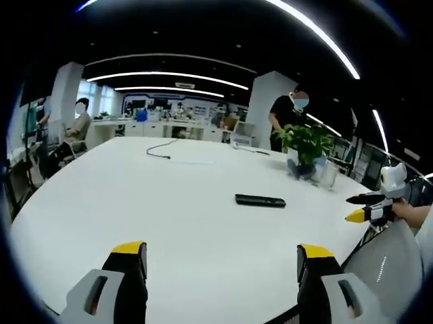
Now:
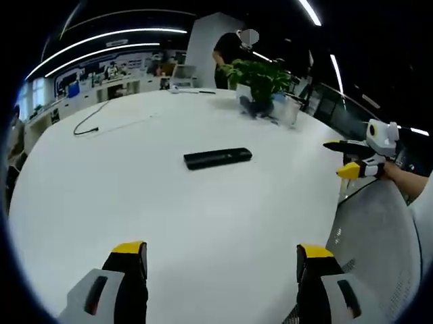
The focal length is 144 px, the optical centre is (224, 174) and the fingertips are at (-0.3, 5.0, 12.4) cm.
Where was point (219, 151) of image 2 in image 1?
[262, 197]
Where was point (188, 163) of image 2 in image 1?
[237, 199]
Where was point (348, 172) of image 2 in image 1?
[354, 217]
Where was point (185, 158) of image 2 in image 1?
[235, 196]
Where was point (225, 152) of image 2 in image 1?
[266, 199]
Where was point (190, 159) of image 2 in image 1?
[239, 197]
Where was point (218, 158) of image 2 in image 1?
[260, 202]
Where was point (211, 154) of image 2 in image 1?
[255, 197]
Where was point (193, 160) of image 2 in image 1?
[241, 198]
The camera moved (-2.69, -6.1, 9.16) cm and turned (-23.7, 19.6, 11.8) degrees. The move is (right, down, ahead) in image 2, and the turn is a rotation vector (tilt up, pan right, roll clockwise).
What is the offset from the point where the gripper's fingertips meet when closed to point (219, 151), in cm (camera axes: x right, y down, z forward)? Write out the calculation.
In image 1: (262, 197)
Lens distortion: too large to triangulate
Depth ≈ 30.7 cm
Right of the camera = (x - centre x) · depth / focal length = (219 - 224) · 30.7 / 144 = -1.1 cm
Down from the camera = (y - centre y) · depth / focal length = (151 - 174) · 30.7 / 144 = -4.9 cm
From the fingertips = (right, down, depth) - fingertips = (-1.1, -4.9, 30.7) - (-0.3, 5.0, 12.4) = (-0.8, -9.9, 18.3) cm
If I closed now, would that point be between the fingertips? no
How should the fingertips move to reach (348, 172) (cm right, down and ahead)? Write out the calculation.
In image 1: (354, 217)
Lens distortion: too large to triangulate
Depth ≈ 19.1 cm
Right of the camera ≈ 22.7 cm
Down from the camera ≈ -0.4 cm
From the fingertips = (right, down, depth) - fingertips = (22.7, -0.4, 19.1) - (-0.3, 5.0, 12.4) = (23.0, -5.4, 6.7) cm
If I closed now, would that point be between the fingertips? no
